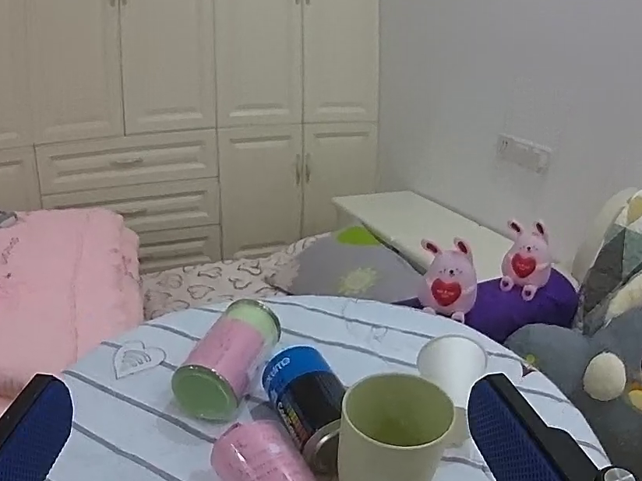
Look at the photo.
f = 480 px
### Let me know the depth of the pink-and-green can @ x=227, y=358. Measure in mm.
428 mm

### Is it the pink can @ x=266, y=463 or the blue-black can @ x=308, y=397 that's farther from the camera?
The blue-black can

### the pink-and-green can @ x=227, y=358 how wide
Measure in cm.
5.9 cm

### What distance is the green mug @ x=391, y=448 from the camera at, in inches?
10.6 in

